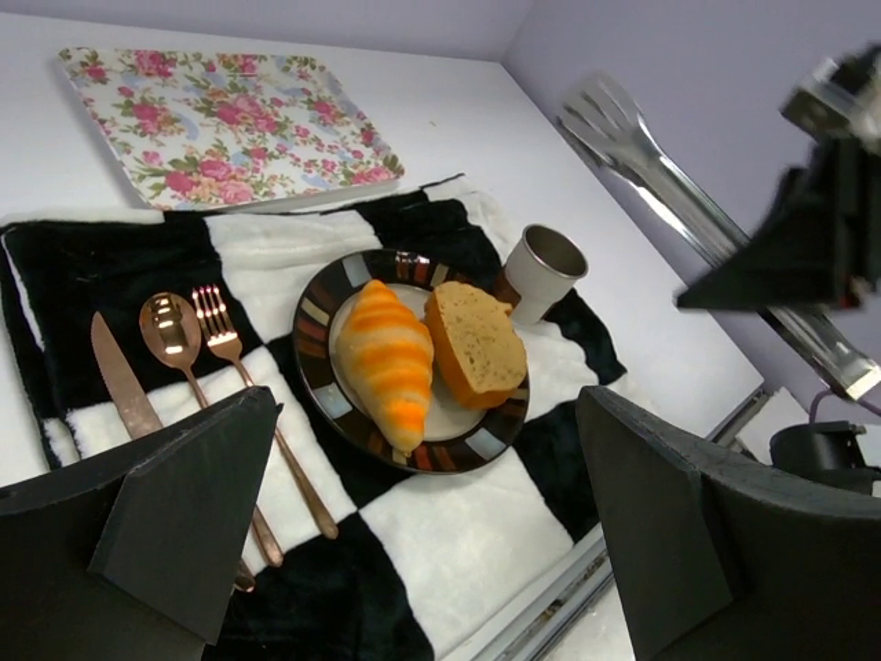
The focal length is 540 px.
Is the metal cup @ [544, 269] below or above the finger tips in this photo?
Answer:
The metal cup @ [544, 269] appears above the finger tips in the photo.
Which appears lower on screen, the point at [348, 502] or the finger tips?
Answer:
The point at [348, 502] is lower in the picture.
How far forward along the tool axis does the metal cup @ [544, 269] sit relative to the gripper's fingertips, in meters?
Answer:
Around 0.302 meters to go.
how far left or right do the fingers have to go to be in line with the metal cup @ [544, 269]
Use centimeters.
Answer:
10.5 centimeters right, more or less.
